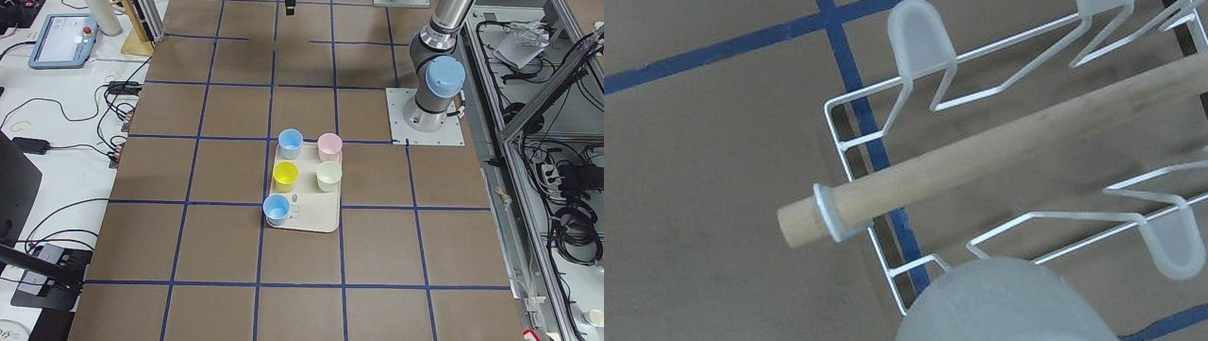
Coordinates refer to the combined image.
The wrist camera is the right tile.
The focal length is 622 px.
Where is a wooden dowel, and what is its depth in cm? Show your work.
Position in the image: (1116, 120)
Edges: (1119, 82), (1132, 118)
Size in pixels = √((1132 − 1119)² + (118 − 82)²) = 38 px
Real size ≈ 1.2 cm
Distance from the camera = focal length × real size ÷ size in pixels = 622 × 1.2 ÷ 38 = 19.6 cm
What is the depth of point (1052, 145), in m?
0.20
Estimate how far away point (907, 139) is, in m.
0.37
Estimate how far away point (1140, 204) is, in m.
0.38
